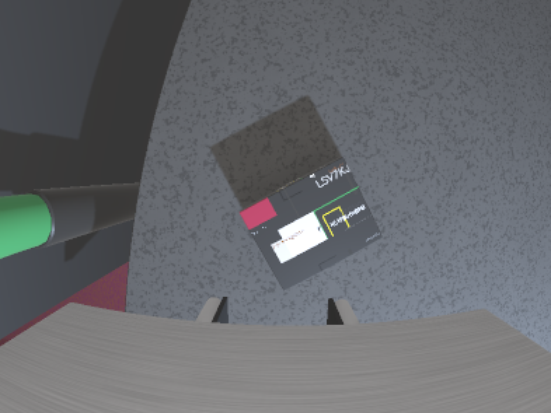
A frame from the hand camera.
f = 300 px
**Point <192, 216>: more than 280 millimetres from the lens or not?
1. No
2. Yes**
2

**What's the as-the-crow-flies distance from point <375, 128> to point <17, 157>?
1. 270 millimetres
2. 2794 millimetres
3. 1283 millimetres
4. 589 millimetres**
4

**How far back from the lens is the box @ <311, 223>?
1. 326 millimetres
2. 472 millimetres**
1

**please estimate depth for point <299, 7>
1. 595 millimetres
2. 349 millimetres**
2

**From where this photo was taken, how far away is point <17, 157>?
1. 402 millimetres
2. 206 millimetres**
1

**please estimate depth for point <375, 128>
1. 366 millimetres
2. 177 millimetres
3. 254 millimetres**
1

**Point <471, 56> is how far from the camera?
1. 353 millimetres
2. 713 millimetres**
1

